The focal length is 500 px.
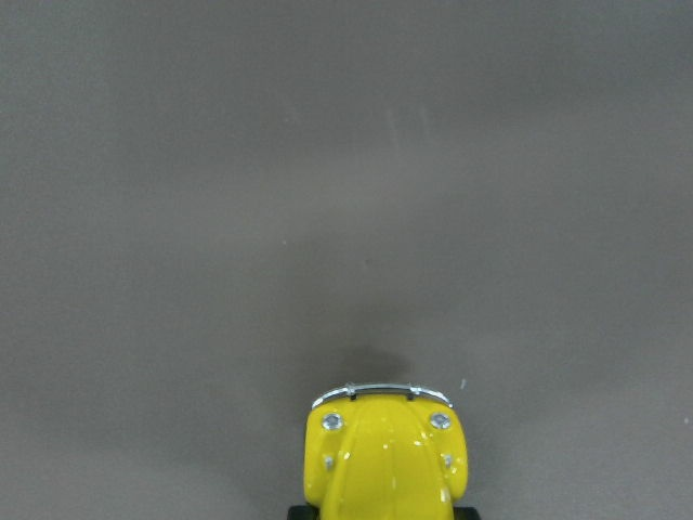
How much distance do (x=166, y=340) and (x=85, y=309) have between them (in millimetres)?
28

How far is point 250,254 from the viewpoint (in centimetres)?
17.1

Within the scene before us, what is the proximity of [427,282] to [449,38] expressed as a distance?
90mm

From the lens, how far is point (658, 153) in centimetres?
19.0

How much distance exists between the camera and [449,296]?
17.7 centimetres

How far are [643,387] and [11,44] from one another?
9.87 inches

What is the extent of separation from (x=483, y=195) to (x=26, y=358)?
16.3 cm

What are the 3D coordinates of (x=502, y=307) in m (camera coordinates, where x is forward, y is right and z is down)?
(0.179, 0.056, 0.016)

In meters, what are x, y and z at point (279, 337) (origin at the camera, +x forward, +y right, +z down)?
(0.170, -0.023, 0.025)

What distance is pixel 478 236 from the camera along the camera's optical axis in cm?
18.0

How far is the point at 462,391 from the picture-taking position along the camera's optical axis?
17.5cm

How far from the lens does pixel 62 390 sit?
16.2 cm

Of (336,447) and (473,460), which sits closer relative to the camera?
(336,447)

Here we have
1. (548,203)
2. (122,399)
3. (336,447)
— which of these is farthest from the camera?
(548,203)

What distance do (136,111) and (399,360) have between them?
4.85 inches

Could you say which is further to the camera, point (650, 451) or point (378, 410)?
point (650, 451)

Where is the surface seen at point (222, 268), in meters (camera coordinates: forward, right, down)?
(0.170, -0.042, 0.002)

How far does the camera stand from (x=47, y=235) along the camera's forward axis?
0.16 metres

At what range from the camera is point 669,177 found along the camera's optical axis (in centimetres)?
19.0

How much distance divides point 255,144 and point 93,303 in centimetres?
7.5

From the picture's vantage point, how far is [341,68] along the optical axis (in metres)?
0.18

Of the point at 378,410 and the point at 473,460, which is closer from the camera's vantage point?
the point at 378,410

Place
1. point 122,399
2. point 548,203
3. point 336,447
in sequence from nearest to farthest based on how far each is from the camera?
point 336,447, point 122,399, point 548,203
